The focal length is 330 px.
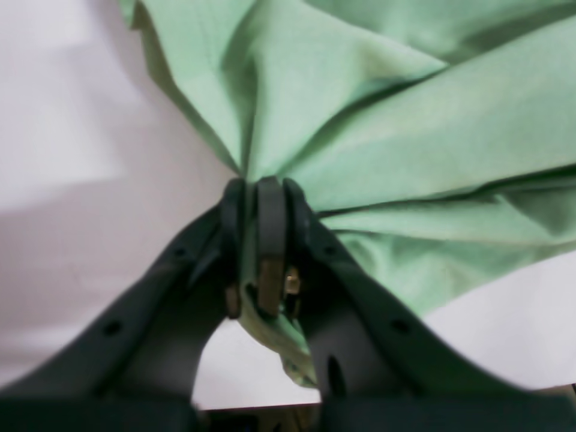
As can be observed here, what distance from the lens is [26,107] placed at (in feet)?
0.518

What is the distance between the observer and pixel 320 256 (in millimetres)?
85

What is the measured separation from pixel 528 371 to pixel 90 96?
10.71 inches

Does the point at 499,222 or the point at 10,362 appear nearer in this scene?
the point at 499,222

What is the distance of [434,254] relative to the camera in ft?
0.523

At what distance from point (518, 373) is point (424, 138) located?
0.474 feet

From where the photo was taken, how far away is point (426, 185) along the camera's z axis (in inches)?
5.73

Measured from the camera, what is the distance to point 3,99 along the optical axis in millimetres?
157

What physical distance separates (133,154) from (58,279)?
9.7 cm

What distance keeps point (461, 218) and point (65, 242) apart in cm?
20.9

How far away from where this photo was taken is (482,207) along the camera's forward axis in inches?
5.91

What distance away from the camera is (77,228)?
0.177 m

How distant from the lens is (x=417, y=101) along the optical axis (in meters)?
0.134

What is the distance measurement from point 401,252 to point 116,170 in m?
0.150

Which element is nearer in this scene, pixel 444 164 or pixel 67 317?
pixel 444 164

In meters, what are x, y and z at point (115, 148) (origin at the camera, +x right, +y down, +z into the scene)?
(-0.090, -0.035, 0.162)

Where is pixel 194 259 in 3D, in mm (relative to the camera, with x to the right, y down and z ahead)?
(-24, 11, 82)

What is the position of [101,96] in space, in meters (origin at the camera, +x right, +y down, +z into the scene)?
(-0.093, -0.060, 0.155)

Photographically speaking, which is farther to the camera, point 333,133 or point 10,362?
point 10,362

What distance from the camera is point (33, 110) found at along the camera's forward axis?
158 millimetres

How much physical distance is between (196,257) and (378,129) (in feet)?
0.301
